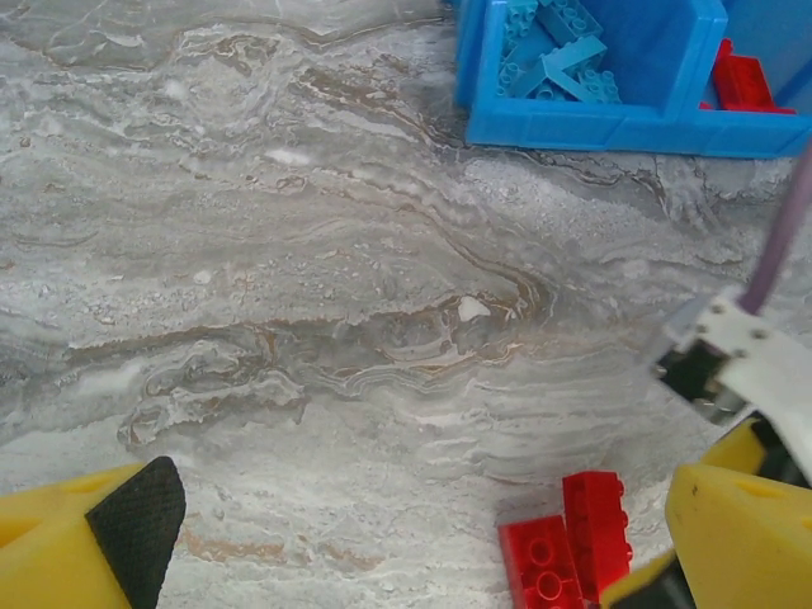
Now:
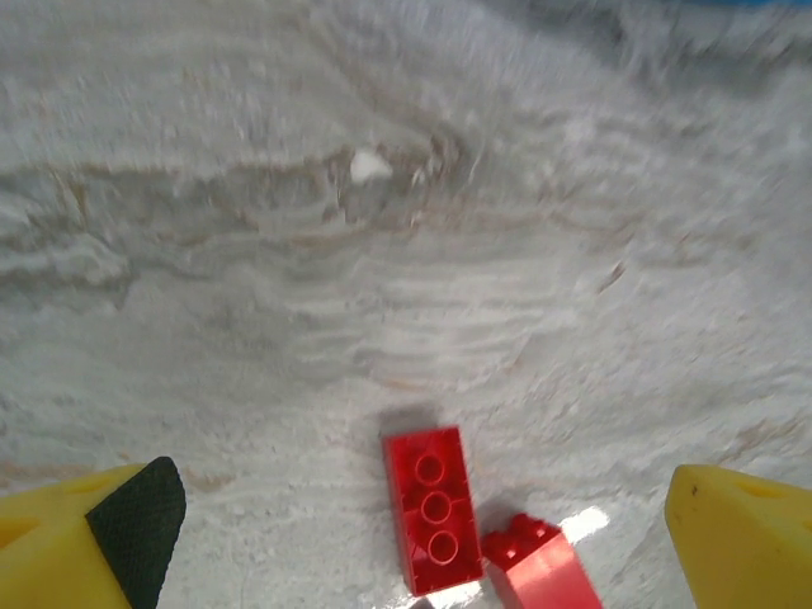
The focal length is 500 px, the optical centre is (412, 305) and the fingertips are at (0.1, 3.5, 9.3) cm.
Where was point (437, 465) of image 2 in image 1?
[546, 549]
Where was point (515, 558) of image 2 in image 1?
out of view
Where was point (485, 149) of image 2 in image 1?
[560, 290]
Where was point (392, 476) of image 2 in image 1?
[510, 558]
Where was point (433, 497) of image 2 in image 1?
[545, 577]
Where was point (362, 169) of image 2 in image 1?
[467, 312]
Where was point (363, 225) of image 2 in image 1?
[471, 355]
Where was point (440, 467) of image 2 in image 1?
[549, 550]
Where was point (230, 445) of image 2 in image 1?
[379, 532]
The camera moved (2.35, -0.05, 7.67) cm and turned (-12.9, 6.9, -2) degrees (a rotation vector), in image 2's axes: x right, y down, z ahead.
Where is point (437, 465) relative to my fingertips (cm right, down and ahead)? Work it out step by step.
Match in image 1: (546, 549)
Lens distortion: small
Without the rotation = (546, 549) rotated by (12.9, -6.9, 2) degrees = (469, 421)
Disparity in y = 421 - 465 = -44 px
Pixels from centre = 421 - 305 = 116 px
Depth = (focal length * move down - pixels from centre * move ahead) / disparity = (500 * (-0.05) - 116 * 7.67) / (-44) = (-25 - 889.72) / (-44) = -914.72 / (-44) = 20.8 cm
Right of the camera = (x - centre x) * depth / focal length = (437 - 412) * 20.8 / 500 = 1.0 cm
Down from the camera = (y - centre y) * depth / focal length = (465 - 305) * 20.8 / 500 = 6.7 cm
Offset = (right, down, depth) - fingertips = (1.0, 6.7, 20.8) - (0.1, 3.5, 9.3) = (0.9, 3.2, 11.5) cm
Between the fingers? no
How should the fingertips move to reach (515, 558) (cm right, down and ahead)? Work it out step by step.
Match in image 1: out of view, so can't triangulate
Depth ~ 20.5 cm
Right of the camera = (x - centre x) * depth / focal length = (515 - 412) * 20.5 / 500 = 4.2 cm
Down from the camera = (y - centre y) * depth / focal length = (558 - 305) * 20.5 / 500 = 10.4 cm
Offset = (right, down, depth) - fingertips = (4.2, 10.4, 20.5) - (0.1, 3.5, 9.3) = (4.1, 6.9, 11.2) cm
Between the fingers? no
